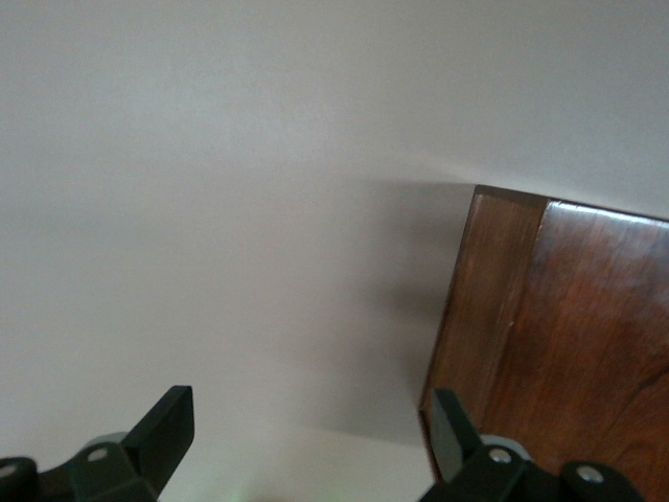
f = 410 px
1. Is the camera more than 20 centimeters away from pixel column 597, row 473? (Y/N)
N
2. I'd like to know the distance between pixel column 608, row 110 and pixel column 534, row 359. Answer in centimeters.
36.0 centimeters
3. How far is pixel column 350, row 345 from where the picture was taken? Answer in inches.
23.7 inches
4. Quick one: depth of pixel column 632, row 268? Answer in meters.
0.343 meters
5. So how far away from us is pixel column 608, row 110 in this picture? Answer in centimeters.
51.4 centimeters
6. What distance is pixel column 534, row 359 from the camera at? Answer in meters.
0.364 meters
